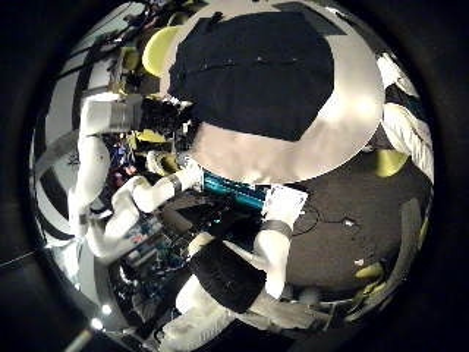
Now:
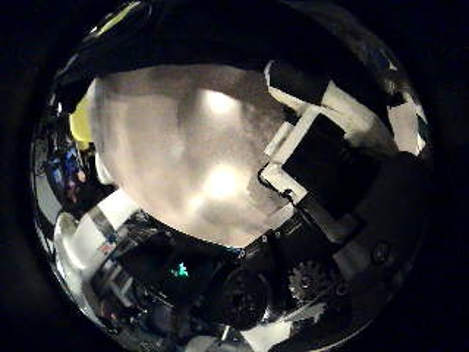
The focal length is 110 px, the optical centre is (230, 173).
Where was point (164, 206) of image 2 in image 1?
[227, 164]
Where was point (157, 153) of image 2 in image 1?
[230, 140]
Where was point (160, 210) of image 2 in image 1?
[223, 167]
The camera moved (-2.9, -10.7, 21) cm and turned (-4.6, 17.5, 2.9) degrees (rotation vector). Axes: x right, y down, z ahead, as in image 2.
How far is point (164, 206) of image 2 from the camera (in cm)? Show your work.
In image 1: (227, 164)
Lens distortion: too large to triangulate
Depth ~ 14.6 cm
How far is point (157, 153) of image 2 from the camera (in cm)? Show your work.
In image 1: (230, 140)
Lens distortion: too large to triangulate
Depth ~ 10.7 cm
